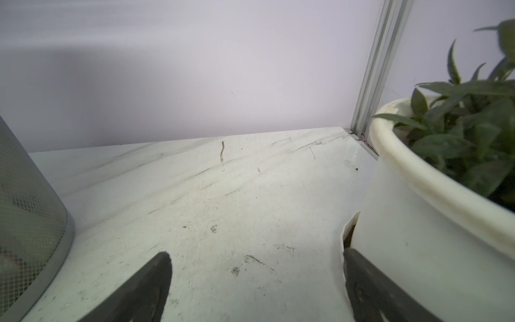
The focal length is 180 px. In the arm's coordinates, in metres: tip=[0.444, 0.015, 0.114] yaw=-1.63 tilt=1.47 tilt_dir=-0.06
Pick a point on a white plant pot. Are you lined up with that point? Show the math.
White plant pot: at (433, 234)
Where the gripper would land, going straight down: below the image
Offset right in the image ≈ 0.087 m
Offset up in the image ≈ 0.000 m
Image right, in the arm's axes = (cos(yaw), sin(yaw)) = (cos(-1.63), sin(-1.63)) = (-0.059, -0.998)
Image up, in the arm's axes = (-sin(yaw), cos(yaw)) = (0.998, -0.059)
Move = offset right * image right + offset up * image up = 0.087 * (-0.059, -0.998) + 0.000 * (0.998, -0.059) = (-0.005, -0.087) m
New position = tip + move = (0.444, 0.015) + (-0.005, -0.087) = (0.439, -0.072) m
Length of the move = sqrt((-0.005)^2 + (-0.087)^2) = 0.087 m
Lined up (within 0.02 m)? 0.087 >= 0.02, so no
